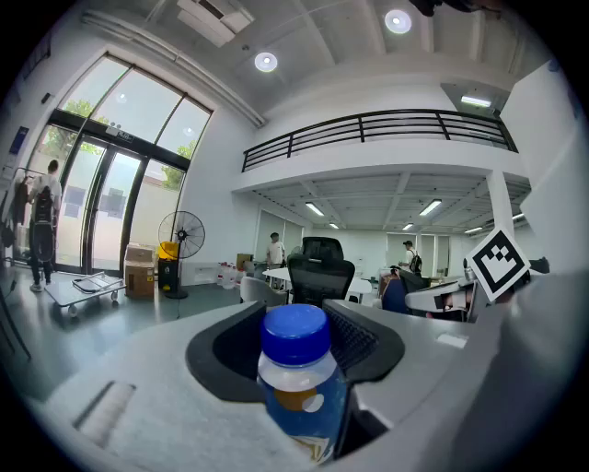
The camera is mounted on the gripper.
(1) Which is farther away in this picture, point 399,303 or point 311,144?
Solution: Point 311,144.
(2) Which is further into the scene, point 262,111 or point 358,235?
Solution: Point 358,235.
(3) Point 319,158 is less than 3 metres from camera, true? Yes or no?
Solution: Yes.
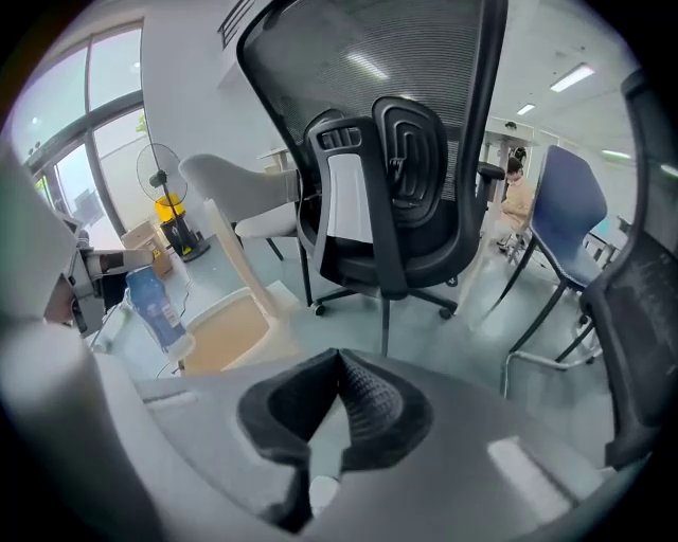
(4) Which is farther away in this picture, point 287,271 or point 293,190?
Solution: Point 287,271.
(5) Which is further into the scene, point 411,172 or point 286,259?
Solution: Point 286,259.
(6) Point 329,203 is less than 0.1 metres from camera, true? Yes or no?
Solution: No.
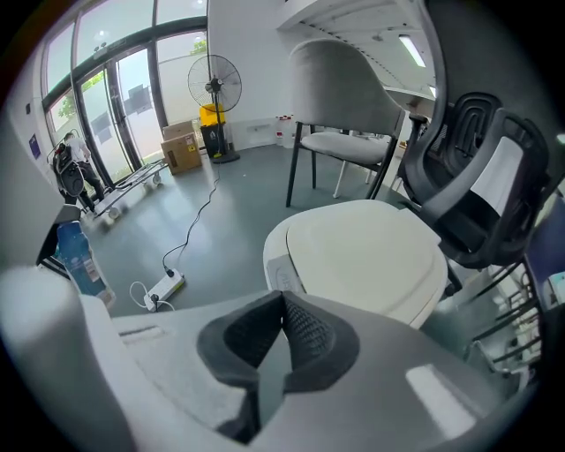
(7) Which is farther away in this picture, point 312,177 or point 167,161?
Solution: Point 167,161.
(8) Which is further into the scene, point 168,163 or point 212,302?
Solution: Point 168,163.
(9) Point 206,239 is less than 2 metres from camera, true? Yes or no?
Solution: Yes.
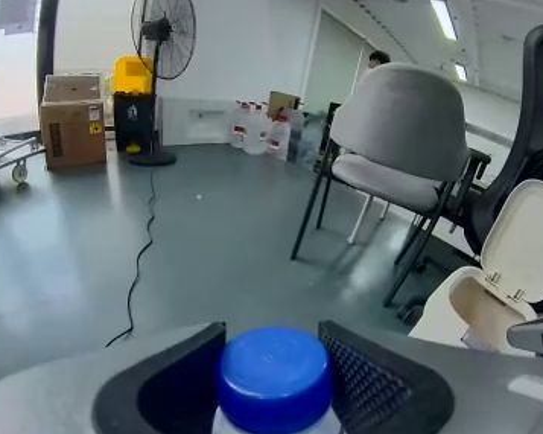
(10) Which is farther away in this picture, point 107,287 or point 175,186?
Solution: Point 175,186.
(11) Which is further into the scene, point 276,122 or point 148,143?
Solution: Point 276,122.
(12) Point 73,271 is less than 0.3 metres from camera, true? Yes or no?
Solution: No.
